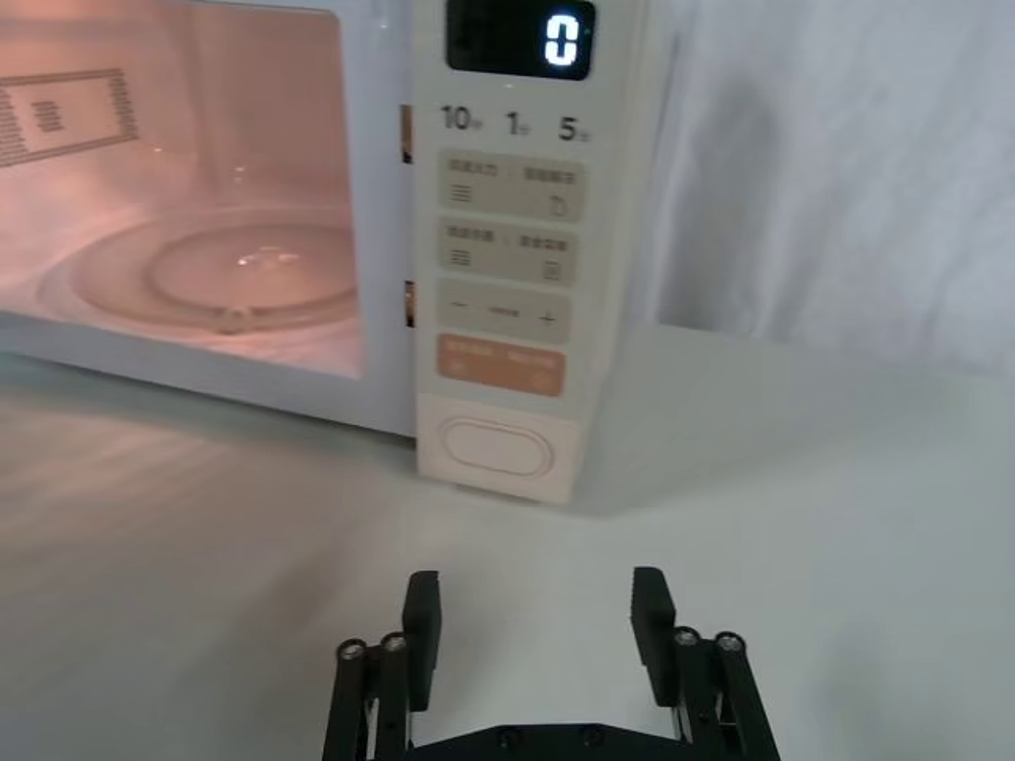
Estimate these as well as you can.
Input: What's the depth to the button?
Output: 30.9 centimeters
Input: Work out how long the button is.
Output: 5.7 centimeters
